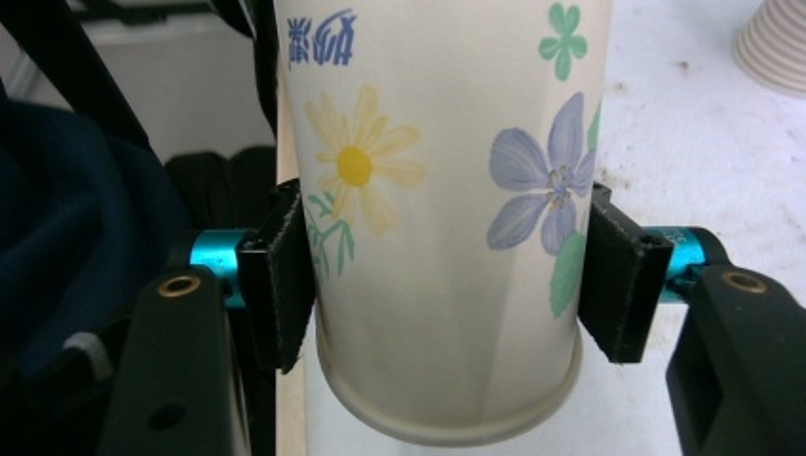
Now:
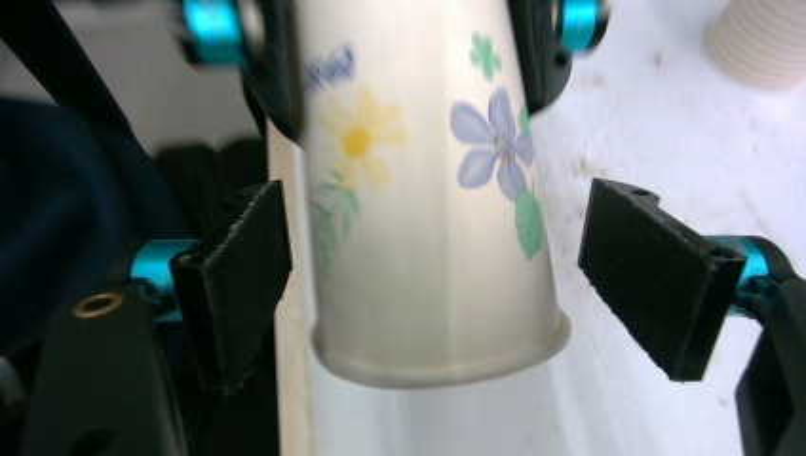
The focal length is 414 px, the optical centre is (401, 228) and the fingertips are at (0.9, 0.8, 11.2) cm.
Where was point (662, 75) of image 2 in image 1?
[689, 81]
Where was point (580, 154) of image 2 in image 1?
[602, 165]
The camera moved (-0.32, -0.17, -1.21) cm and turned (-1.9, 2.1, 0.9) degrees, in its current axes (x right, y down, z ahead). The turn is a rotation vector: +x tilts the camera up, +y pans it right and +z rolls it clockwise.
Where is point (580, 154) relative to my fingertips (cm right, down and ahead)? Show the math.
Match in image 1: (602, 165)
Lens distortion: small
Without the rotation = (602, 165) rotated by (1.9, -2.1, -0.9) degrees = (584, 149)
Parallax in y = 149 − 154 = -5 px, too small to triangulate
Depth ≈ 25.3 cm
Right of the camera = (x − centre x) × depth / focal length = (580 − 401) × 25.3 / 414 = 10.9 cm
Down from the camera = (y − centre y) × depth / focal length = (154 − 228) × 25.3 / 414 = -4.5 cm
From the fingertips = (right, down, depth) − fingertips = (10.9, -4.5, 25.3) − (0.9, 0.8, 11.2) = (10.0, -5.3, 14.1) cm
Is that point where the fingertips would close? no
